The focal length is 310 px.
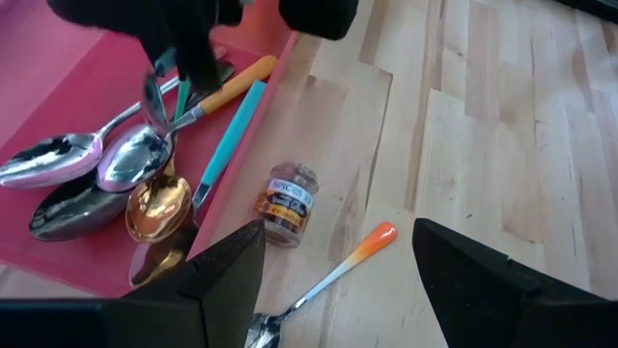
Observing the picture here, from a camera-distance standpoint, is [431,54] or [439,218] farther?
[431,54]

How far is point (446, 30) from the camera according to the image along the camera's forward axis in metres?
0.40

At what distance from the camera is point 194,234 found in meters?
0.22

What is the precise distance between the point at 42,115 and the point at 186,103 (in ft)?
0.36

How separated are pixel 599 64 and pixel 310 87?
1.414 ft

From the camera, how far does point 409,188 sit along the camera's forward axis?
288 millimetres

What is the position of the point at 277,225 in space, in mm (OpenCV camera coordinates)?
(-23, 33, 210)

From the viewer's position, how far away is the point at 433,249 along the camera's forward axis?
3.58 inches

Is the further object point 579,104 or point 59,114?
point 579,104

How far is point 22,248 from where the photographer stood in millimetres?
206

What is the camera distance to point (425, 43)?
38.0cm

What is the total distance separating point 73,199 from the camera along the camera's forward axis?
203 mm

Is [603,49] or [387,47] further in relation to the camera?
[603,49]

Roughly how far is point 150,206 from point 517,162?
0.35 meters

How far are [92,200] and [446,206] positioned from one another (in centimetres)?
28.3

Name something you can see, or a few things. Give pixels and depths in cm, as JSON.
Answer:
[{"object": "printed label", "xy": [287, 201], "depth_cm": 21.6}, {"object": "orange-tipped handle", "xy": [333, 273], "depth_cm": 24.0}]

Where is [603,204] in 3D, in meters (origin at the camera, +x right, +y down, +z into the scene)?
(0.309, 0.029, 0.328)

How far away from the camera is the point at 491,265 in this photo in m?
0.07
